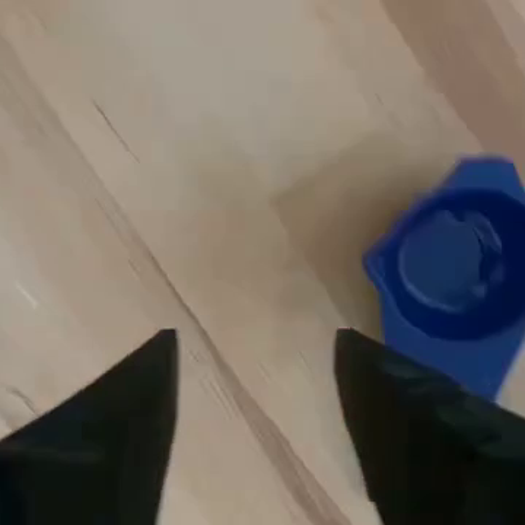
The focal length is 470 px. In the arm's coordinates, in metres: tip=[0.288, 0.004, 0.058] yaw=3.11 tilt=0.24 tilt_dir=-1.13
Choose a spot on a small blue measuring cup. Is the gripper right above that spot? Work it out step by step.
Small blue measuring cup: at (461, 270)
Going straight down, the gripper lands at: (266, 291)
Gap right in the image ≈ 0.066 m
Gap up in the image ≈ 0.010 m
Image right, in the arm's axes = (cos(yaw), sin(yaw)) = (cos(3.11), sin(3.11)) = (-1.000, 0.032)
Image up, in the arm's axes = (-sin(yaw), cos(yaw)) = (-0.032, -1.000)
Move = gap right × image right + gap up × image up = 0.066 × (-1.000, 0.032) + 0.010 × (-0.032, -1.000) = (-0.066, -0.008) m
Target = tip + move = (0.288, 0.004) + (-0.066, -0.008) = (0.222, -0.004) m
Distance to move = √((-0.066)² + (-0.008)²) = 0.066 m
Lined up (within 0.02 m)? 0.066 ≥ 0.02, so no
